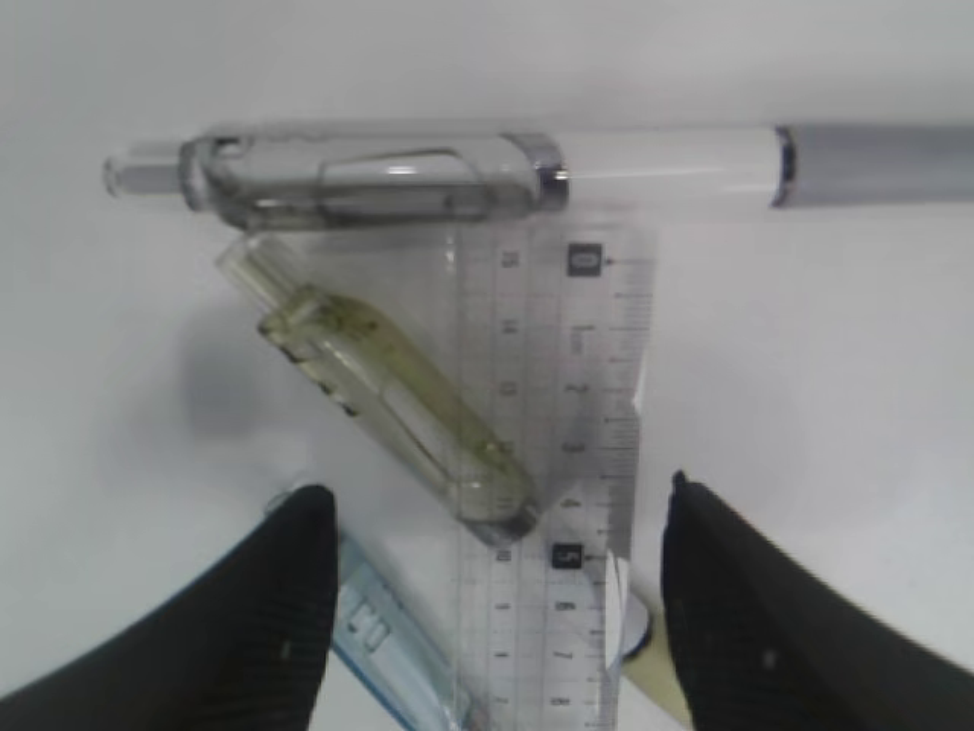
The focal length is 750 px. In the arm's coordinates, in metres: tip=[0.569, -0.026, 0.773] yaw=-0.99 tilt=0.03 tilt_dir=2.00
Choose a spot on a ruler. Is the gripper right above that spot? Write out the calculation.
Ruler: at (553, 290)
Going straight down, the gripper lands at: (501, 529)
Gap right in the image ≈ 0.007 m
Gap up in the image ≈ 0.038 m
Image right, in the arm's axes = (cos(yaw), sin(yaw)) = (cos(-0.99), sin(-0.99)) = (0.549, -0.836)
Image up, in the arm's axes = (-sin(yaw), cos(yaw)) = (0.836, 0.549)
Move = gap right × image right + gap up × image up = 0.007 × (0.549, -0.836) + 0.038 × (0.836, 0.549) = (0.036, 0.015) m
Goal = tip + move = (0.569, -0.026) + (0.036, 0.015) = (0.605, -0.011) m
Length of the move = √(0.036² + 0.015²) = 0.039 m
Lined up (within 0.02 m)? 0.039 ≥ 0.02, so no
